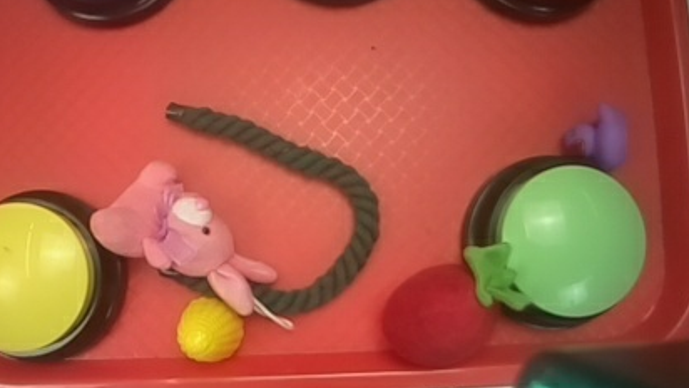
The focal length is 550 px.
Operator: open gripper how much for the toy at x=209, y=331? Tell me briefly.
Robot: I'd estimate 31 mm.
